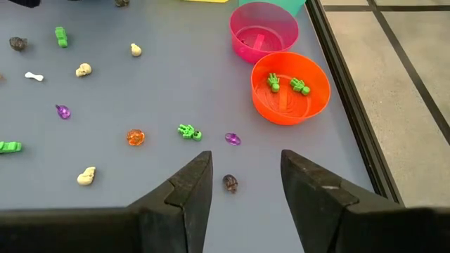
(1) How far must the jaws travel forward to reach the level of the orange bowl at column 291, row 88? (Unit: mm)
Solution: ~281 millimeters.
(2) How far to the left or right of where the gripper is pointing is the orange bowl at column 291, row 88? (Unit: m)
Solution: Right 0.100 meters.
